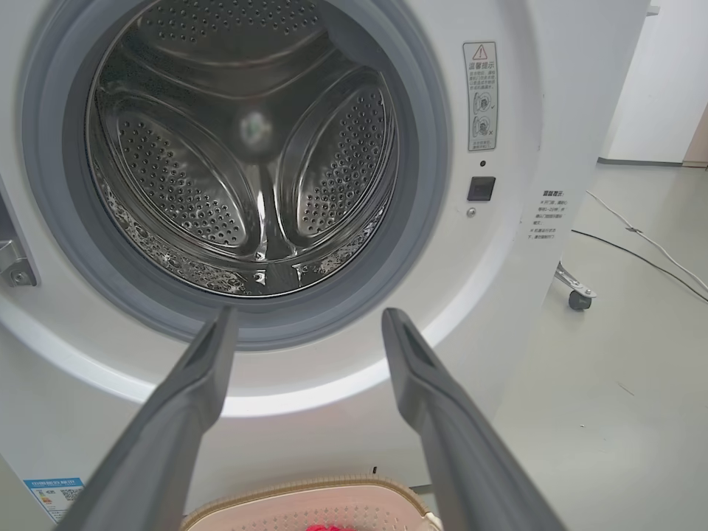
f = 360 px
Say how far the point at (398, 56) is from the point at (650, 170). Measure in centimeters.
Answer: Roughly 333.9 cm in a straight line.
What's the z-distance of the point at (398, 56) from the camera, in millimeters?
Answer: Maybe 278 mm.
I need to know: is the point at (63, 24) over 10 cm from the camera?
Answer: yes
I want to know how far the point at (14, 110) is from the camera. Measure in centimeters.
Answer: Close to 22.9 cm.
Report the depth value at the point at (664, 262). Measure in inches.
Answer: Maybe 55.2 in.
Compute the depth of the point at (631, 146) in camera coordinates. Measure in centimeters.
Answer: About 282.3 cm from the camera.
